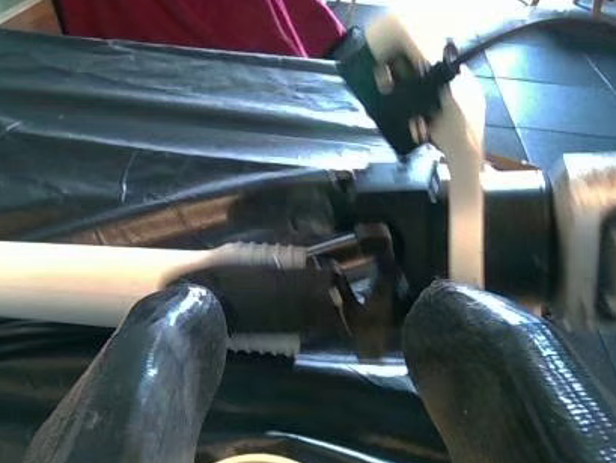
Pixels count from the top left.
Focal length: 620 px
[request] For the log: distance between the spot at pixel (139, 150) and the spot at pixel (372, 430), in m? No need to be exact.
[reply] 0.29 m
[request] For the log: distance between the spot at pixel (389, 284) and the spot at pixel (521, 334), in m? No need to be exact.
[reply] 0.12 m
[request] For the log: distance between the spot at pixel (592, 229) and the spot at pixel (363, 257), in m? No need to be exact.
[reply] 0.07 m
